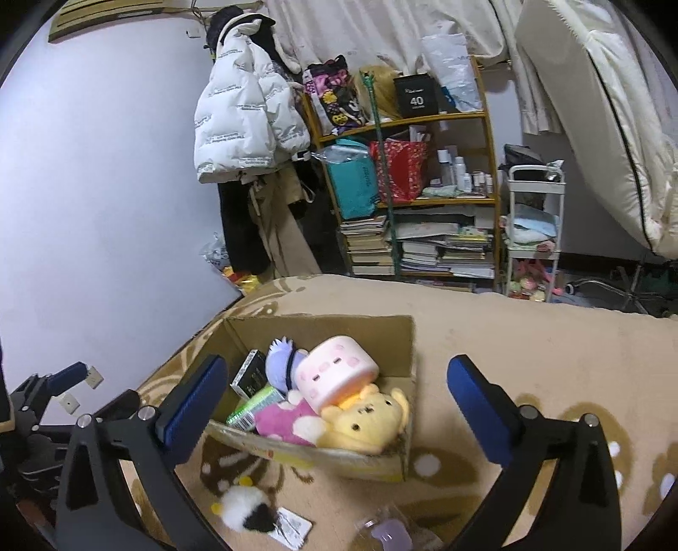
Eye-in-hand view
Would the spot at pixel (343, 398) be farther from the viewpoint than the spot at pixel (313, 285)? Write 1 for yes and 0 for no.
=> 0
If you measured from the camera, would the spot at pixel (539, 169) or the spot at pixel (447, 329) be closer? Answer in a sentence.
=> The spot at pixel (447, 329) is the nearer one.
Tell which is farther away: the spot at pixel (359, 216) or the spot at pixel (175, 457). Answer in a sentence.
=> My answer is the spot at pixel (359, 216).
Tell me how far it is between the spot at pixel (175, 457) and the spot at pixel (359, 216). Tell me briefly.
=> approx 1075 mm
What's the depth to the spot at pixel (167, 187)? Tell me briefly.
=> Estimated at 999 mm.
